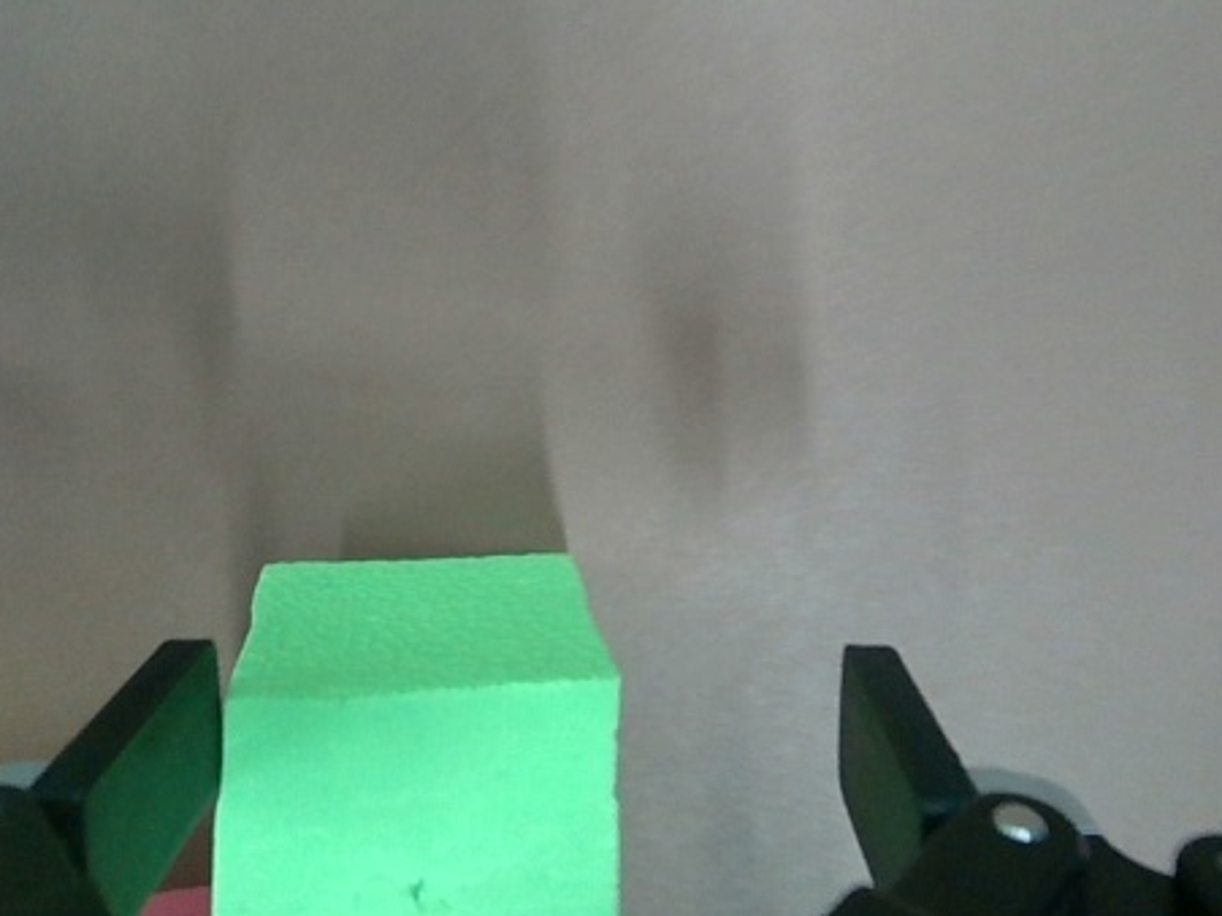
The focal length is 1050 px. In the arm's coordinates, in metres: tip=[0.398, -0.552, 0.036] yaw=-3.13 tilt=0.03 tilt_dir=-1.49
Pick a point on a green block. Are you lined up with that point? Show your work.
Green block: pixel (421, 743)
Where the gripper would land: (530, 704)
Gap right in the picture: about -0.015 m
Gap up in the picture: about 0.000 m
Picture right, in the arm's axes = (cos(yaw), sin(yaw)) = (cos(-3.13), sin(-3.13)) = (-1.000, -0.012)
Picture up, in the arm's axes = (-sin(yaw), cos(yaw)) = (0.012, -1.000)
Move = gap right * picture right + gap up * picture up = -0.015 * (-1.000, -0.012) + 0.000 * (0.012, -1.000) = (0.015, 0.000) m
New position = tip + move = (0.398, -0.552) + (0.015, 0.000) = (0.413, -0.552) m
Distance to move = sqrt(0.015^2 + 0.000^2) = 0.015 m
Lined up (within 0.02 m)? 0.015 < 0.02, so yes
